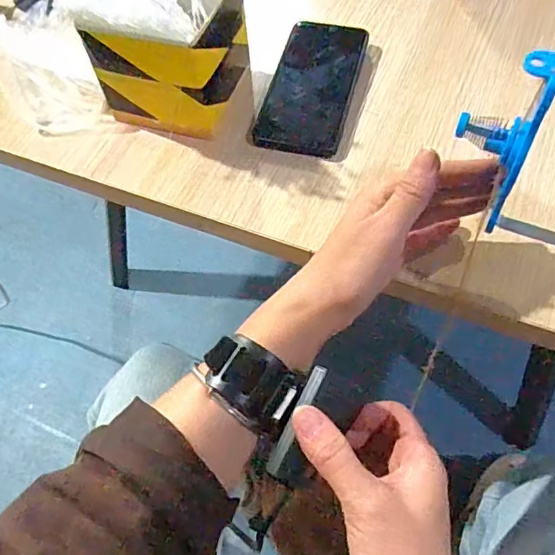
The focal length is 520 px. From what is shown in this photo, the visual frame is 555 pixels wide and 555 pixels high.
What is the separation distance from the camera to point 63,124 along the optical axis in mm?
500

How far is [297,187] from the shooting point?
0.443m

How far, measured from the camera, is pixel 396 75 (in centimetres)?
50.7

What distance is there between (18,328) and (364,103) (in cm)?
103.1

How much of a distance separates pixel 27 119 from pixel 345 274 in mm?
364

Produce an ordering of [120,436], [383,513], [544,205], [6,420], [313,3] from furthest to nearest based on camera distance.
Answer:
[6,420], [313,3], [544,205], [120,436], [383,513]

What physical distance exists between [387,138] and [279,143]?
96mm

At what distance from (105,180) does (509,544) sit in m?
0.511

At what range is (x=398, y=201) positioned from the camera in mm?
325

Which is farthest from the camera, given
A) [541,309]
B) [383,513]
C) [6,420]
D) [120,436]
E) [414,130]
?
[6,420]

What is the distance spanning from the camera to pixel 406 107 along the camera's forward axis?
0.481m

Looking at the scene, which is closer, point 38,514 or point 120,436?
point 38,514

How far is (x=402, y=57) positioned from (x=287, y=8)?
5.69 inches

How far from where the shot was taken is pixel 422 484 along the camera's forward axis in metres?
0.283

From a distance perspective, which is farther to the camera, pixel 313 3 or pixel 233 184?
pixel 313 3

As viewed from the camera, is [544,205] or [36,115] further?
[36,115]

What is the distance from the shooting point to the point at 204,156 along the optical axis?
46.5cm

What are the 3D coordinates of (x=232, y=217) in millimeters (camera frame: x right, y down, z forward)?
(-37, -49, 430)

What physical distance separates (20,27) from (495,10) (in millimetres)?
499

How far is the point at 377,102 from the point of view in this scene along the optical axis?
1.599ft

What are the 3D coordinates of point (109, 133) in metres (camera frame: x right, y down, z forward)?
(-0.156, -0.134, 0.488)

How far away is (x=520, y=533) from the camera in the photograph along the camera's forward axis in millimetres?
505

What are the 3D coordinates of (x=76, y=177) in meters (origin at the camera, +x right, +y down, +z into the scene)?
(-0.182, -0.090, 0.474)
